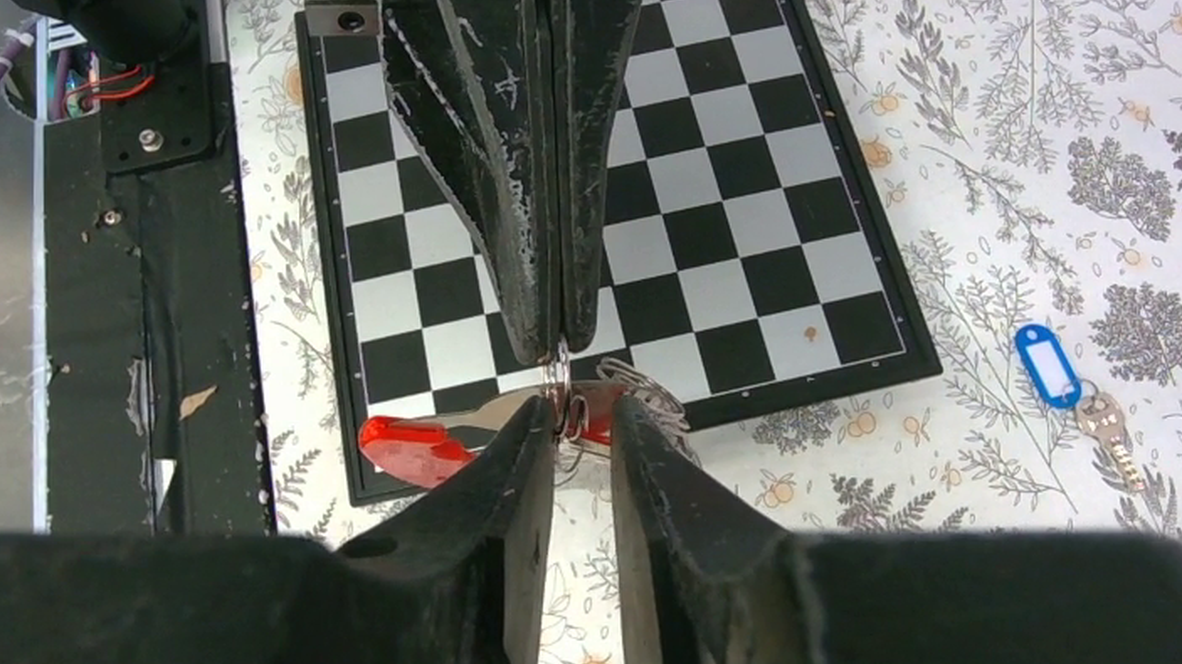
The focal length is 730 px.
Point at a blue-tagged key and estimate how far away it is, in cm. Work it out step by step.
Pixel: (1036, 342)
Edge pixels: (1025, 325), (1069, 407)
Size in pixels = sqrt((1069 - 1025)^2 + (407 - 325)^2) = 93 px
Actual size: about 4.9 cm
Distance = focal length * actual size / size in pixels = 730 * 4.9 / 93 = 38.5 cm
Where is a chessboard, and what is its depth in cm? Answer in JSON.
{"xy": [759, 311], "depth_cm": 39.4}
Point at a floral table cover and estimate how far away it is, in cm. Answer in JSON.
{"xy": [1056, 42], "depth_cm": 45.9}
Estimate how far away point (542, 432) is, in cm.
12.5
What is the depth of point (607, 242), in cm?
40.9
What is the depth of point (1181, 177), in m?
0.43
